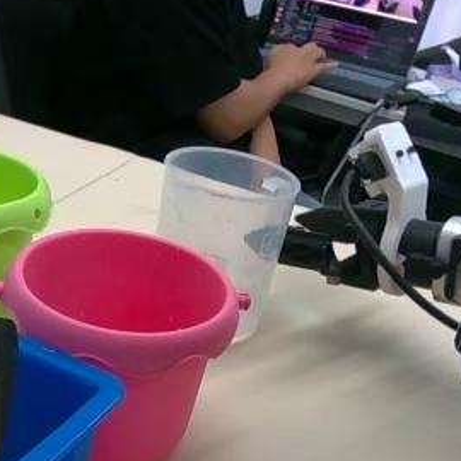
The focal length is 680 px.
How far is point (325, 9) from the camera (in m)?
1.444
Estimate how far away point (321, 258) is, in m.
0.492
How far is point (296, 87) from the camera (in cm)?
118.5
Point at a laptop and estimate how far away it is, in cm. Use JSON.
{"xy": [355, 23], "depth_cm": 142.3}
